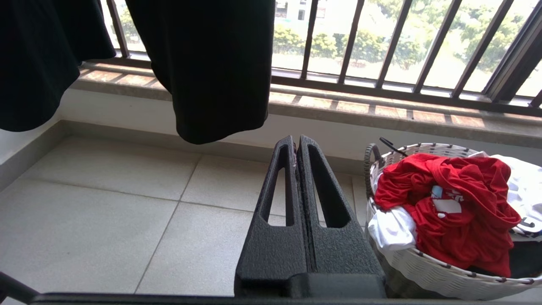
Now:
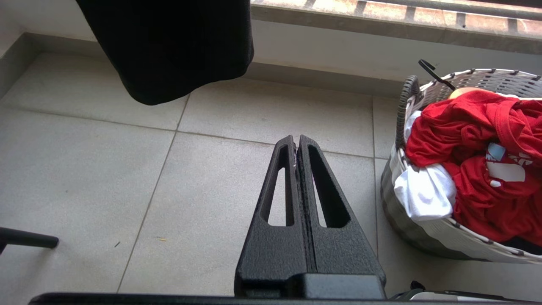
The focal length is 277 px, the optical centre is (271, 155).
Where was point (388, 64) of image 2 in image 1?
[361, 147]
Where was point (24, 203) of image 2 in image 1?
[23, 264]
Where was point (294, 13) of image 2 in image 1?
[284, 107]
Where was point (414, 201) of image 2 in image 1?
[384, 234]
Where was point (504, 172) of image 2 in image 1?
[445, 206]
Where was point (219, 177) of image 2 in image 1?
[216, 242]
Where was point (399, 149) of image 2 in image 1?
[369, 198]
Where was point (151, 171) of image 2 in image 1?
[153, 235]
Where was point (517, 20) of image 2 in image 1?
[451, 116]
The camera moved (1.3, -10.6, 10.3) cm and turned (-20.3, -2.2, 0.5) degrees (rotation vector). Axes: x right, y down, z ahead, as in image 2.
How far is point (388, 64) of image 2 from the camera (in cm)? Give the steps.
Same point in image 1: (361, 147)
Lens distortion: small
Corrected for the turn = (361, 147) rotated by (20.3, 2.2, -0.5) degrees = (380, 42)
Parallax in y = 42 - 64 = -22 px
Pixels from centre = 42 - 155 = -113 px
Depth = (focal length * move down - pixels from centre * move ahead) / parallax = (277 * (-10.6) - (-113) * 10.3) / (-22) = (-2936.2 - (-1163.9)) / (-22) = -1772.3 / (-22) = 80.6 cm
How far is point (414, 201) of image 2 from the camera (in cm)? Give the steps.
Same point in image 1: (384, 234)
Lens distortion: small
Corrected for the turn = (384, 234) rotated by (20.3, 2.2, -0.5) degrees = (393, 133)
Parallax in y = 133 - 201 = -68 px
Pixels from centre = 133 - 155 = -22 px
Depth = (focal length * move down - pixels from centre * move ahead) / parallax = (277 * (-10.6) - (-22) * 10.3) / (-68) = (-2936.2 - (-226.6)) / (-68) = -2709.6 / (-68) = 39.8 cm
